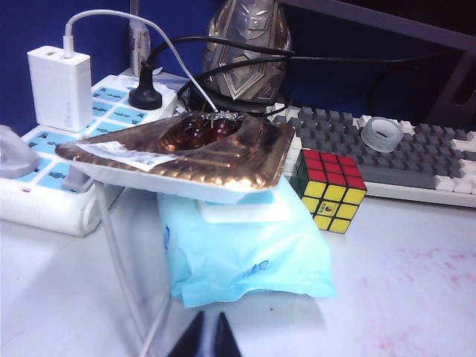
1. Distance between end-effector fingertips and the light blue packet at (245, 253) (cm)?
13.5 centimetres
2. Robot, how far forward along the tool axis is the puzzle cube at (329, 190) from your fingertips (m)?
0.203 metres
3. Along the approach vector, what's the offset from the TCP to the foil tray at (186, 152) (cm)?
15.1 centimetres
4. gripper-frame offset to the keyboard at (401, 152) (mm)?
Right 204 millimetres, down 98 millimetres and forward 326 millimetres
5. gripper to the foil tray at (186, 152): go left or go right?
Left
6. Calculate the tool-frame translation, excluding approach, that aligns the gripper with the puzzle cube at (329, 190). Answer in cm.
Right 8.5 centimetres and down 8.0 centimetres
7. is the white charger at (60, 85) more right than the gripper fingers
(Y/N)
N
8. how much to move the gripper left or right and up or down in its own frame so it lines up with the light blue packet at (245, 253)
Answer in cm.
Right 0.9 centimetres and down 7.6 centimetres
